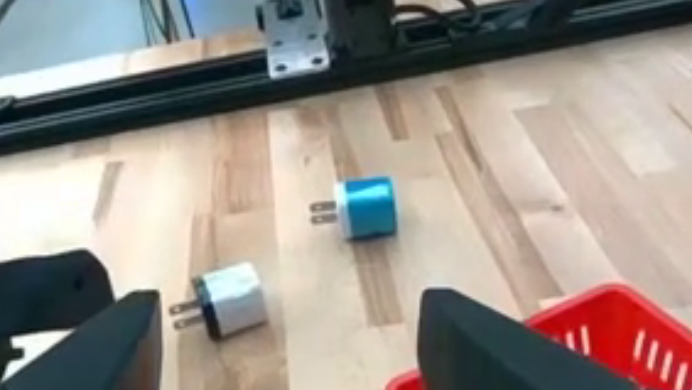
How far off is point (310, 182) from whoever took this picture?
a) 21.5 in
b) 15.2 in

a

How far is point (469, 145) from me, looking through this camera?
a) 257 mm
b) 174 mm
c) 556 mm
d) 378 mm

c

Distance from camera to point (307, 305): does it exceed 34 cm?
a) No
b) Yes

b

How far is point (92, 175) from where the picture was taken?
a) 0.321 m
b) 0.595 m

b

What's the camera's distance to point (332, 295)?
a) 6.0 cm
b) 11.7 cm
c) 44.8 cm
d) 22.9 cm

c

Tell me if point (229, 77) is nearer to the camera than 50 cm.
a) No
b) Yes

a

